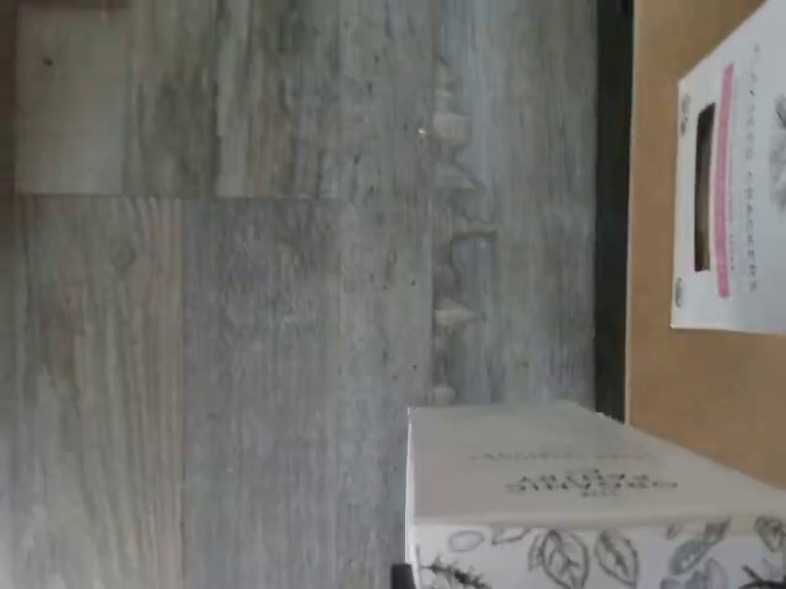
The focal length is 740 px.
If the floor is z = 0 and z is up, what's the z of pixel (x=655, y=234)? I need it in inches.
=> 2.7 inches
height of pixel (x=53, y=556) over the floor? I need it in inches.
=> 0.0 inches
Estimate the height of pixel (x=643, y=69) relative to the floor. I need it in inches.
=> 2.7 inches
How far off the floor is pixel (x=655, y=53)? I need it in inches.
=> 2.7 inches
